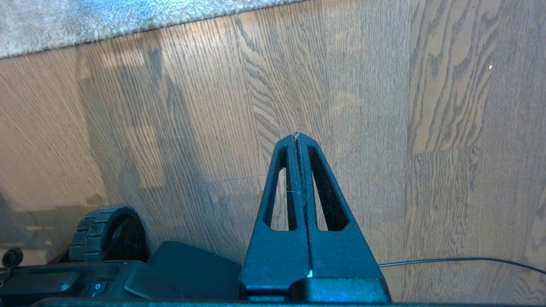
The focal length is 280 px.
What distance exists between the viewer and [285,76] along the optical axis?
435 millimetres

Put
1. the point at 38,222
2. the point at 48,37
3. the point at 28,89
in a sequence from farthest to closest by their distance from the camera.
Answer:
the point at 38,222 → the point at 28,89 → the point at 48,37

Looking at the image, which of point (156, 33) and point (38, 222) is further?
point (38, 222)

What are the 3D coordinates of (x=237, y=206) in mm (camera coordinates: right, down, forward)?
(-70, 104, 537)

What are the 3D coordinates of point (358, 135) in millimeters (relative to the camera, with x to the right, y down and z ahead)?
(146, -30, 469)

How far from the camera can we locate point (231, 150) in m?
0.490

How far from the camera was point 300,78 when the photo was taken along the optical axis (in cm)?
43.5

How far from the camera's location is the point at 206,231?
0.565m

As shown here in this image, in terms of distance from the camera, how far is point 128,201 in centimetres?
54.2

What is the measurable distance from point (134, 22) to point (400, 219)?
0.567 m

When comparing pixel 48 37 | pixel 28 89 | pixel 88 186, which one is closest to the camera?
pixel 48 37

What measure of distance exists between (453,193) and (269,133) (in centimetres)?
36.3

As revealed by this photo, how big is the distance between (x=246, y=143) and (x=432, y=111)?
314 millimetres

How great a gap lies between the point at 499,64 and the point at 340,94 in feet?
0.803

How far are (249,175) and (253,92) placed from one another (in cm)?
15.4

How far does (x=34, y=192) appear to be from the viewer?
1.766ft

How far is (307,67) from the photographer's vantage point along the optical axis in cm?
42.8

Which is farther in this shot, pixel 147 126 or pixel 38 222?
pixel 38 222

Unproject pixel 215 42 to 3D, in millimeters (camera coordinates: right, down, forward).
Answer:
(-87, -168, 418)

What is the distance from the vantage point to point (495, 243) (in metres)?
0.559

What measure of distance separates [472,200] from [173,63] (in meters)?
0.588

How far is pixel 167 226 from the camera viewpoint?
1.850 feet
